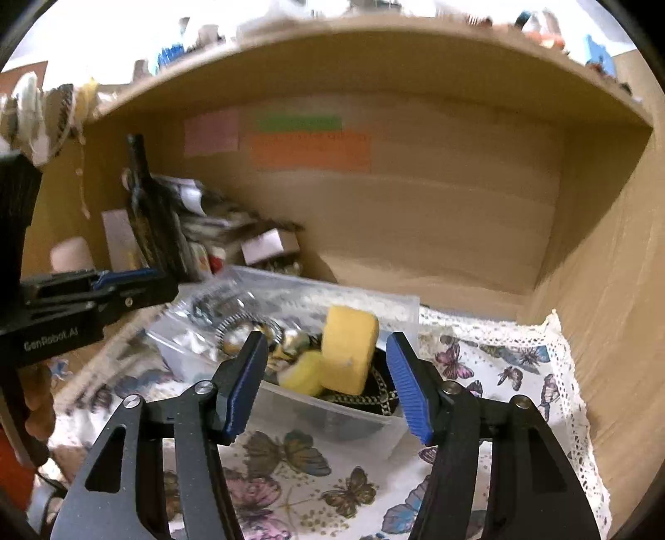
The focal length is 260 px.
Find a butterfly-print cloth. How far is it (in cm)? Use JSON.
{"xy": [294, 484], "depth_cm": 15.8}
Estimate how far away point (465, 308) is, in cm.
40.3
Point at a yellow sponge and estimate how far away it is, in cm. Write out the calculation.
Location: (352, 330)
Edge pixels: (336, 391), (356, 310)
Apparent size = sqrt((356 - 336)^2 + (391 - 310)^2) = 83 px
Real size: about 6.4 cm
Distance from the camera = focal length * real size / apparent size = 260 * 6.4 / 83 = 20.0 cm
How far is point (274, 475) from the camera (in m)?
0.165
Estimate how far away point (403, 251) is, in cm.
40.3
